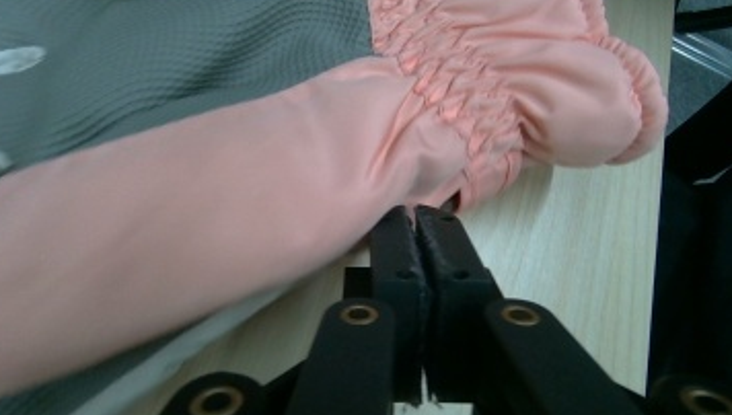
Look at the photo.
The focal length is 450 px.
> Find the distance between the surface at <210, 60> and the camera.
Maybe 101 millimeters.
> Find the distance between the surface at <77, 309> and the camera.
Maybe 66 millimeters.
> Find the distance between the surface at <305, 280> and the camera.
Maybe 123 millimeters.
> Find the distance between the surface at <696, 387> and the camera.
Maybe 56 millimeters.
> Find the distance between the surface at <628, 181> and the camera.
Maybe 162 millimeters.
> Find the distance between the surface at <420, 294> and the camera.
Maybe 78 millimeters.
